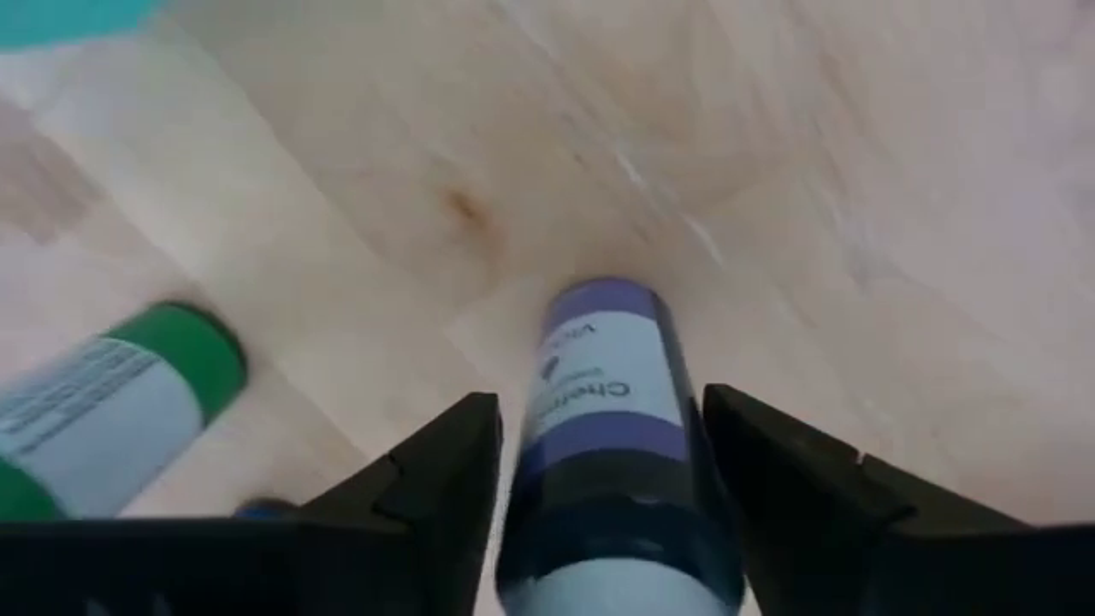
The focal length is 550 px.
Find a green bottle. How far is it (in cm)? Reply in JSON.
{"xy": [105, 413], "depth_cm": 11.1}
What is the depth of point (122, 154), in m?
0.14
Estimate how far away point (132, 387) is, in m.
0.12
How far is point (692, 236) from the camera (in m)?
0.13
